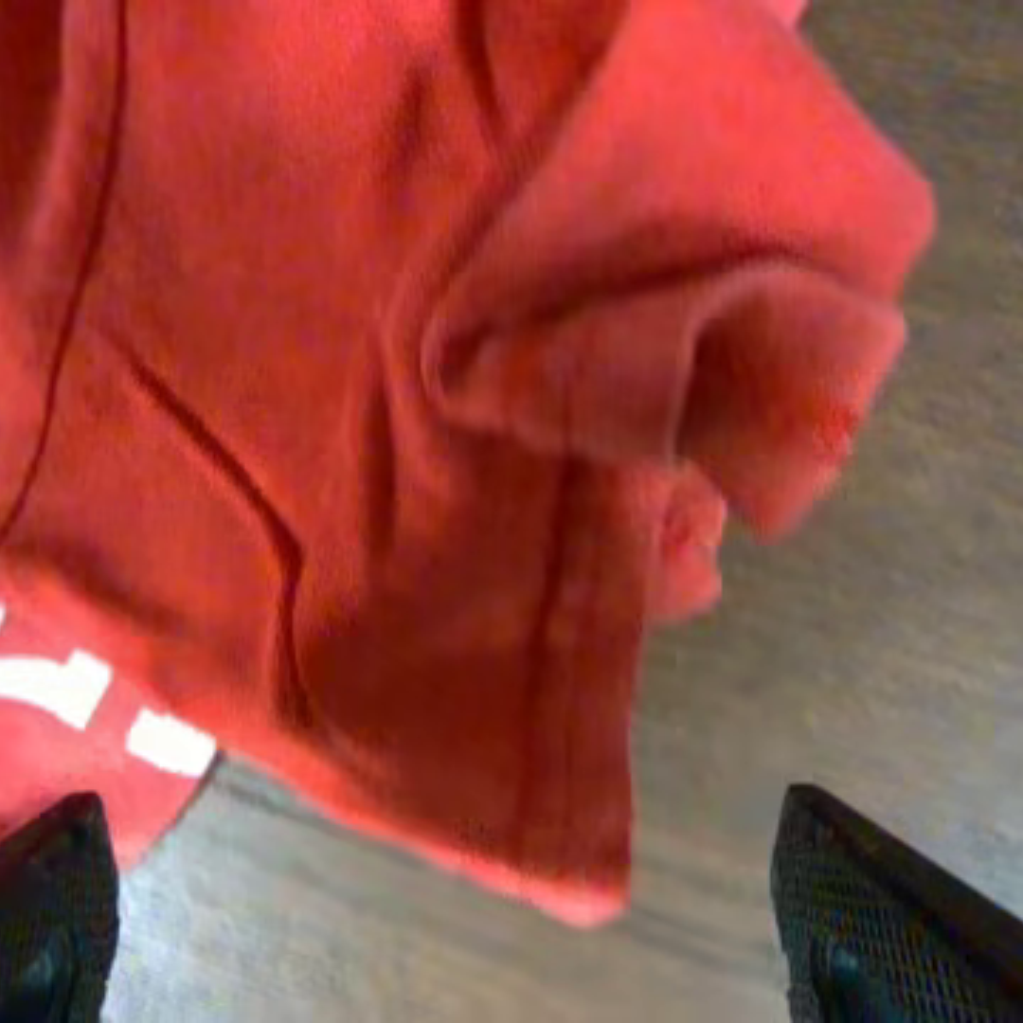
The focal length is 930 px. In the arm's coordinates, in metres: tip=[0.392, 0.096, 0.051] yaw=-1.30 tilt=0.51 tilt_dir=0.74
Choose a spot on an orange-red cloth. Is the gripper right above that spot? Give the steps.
Orange-red cloth: at (262, 331)
Spot straight below the gripper: (471, 800)
Error right in the picture: about -0.027 m
Error up in the picture: about 0.055 m
Picture right, in the arm's axes = (cos(yaw), sin(yaw)) = (cos(-1.30), sin(-1.30)) = (0.267, -0.964)
Picture up, in the arm's axes = (-sin(yaw), cos(yaw)) = (0.964, 0.267)
Move = error right * picture right + error up * picture up = -0.027 * (0.267, -0.964) + 0.055 * (0.964, 0.267) = (0.046, 0.041) m
New position = tip + move = (0.392, 0.096) + (0.046, 0.041) = (0.438, 0.137) m
Distance to move = sqrt(0.046^2 + 0.041^2) = 0.062 m
Lined up (within 0.02 m)? 0.062 >= 0.02, so no
